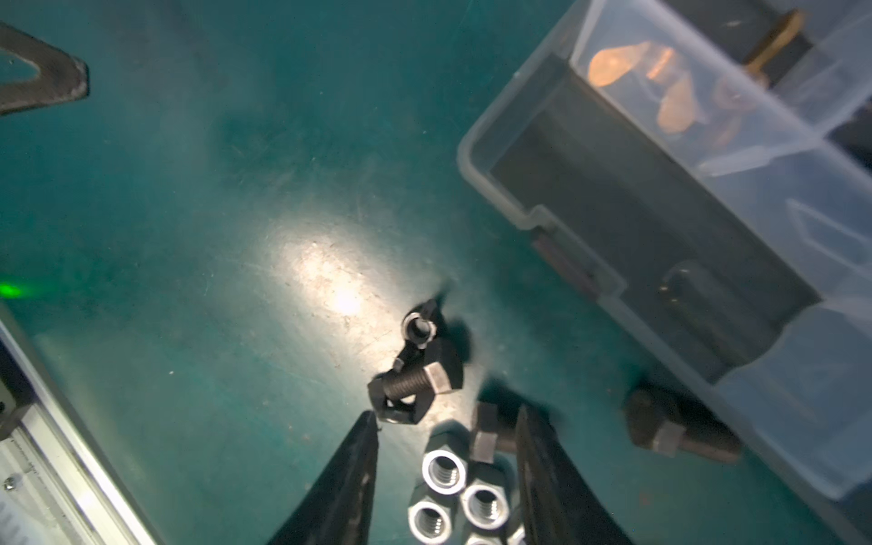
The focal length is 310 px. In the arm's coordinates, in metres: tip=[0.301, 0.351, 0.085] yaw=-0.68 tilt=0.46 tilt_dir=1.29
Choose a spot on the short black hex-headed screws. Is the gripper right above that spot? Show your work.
Short black hex-headed screws: at (414, 382)
Going straight down, the gripper lands at: (468, 360)
Gap right in the image ≈ -0.026 m
Gap up in the image ≈ -0.007 m
Image right, in the arm's axes = (cos(yaw), sin(yaw)) = (cos(-0.68), sin(-0.68)) = (0.778, -0.629)
Image up, in the arm's axes = (-sin(yaw), cos(yaw)) = (0.629, 0.778)
Move = gap right × image right + gap up × image up = -0.026 × (0.778, -0.629) + (-0.007) × (0.629, 0.778) = (-0.025, 0.011) m
Goal = tip + move = (0.301, 0.351) + (-0.025, 0.011) = (0.276, 0.362) m
Length of the move = √((-0.025)² + 0.011²) = 0.027 m
Lined up (within 0.02 m)? 0.027 ≥ 0.02, so no
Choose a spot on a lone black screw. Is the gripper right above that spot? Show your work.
Lone black screw: at (661, 434)
Going straight down, the gripper lands at: (468, 360)
Gap right in the image ≈ 0.083 m
Gap up in the image ≈ -0.017 m
Image right, in the arm's axes = (cos(yaw), sin(yaw)) = (cos(-0.68), sin(-0.68)) = (0.778, -0.629)
Image up, in the arm's axes = (-sin(yaw), cos(yaw)) = (0.629, 0.778)
Move = gap right × image right + gap up × image up = 0.083 × (0.778, -0.629) + (-0.017) × (0.629, 0.778) = (0.054, -0.065) m
Goal = tip + move = (0.301, 0.351) + (0.054, -0.065) = (0.355, 0.286) m
Length of the move = √(0.054² + (-0.065)²) = 0.085 m
Lined up (within 0.02 m)? 0.085 ≥ 0.02, so no
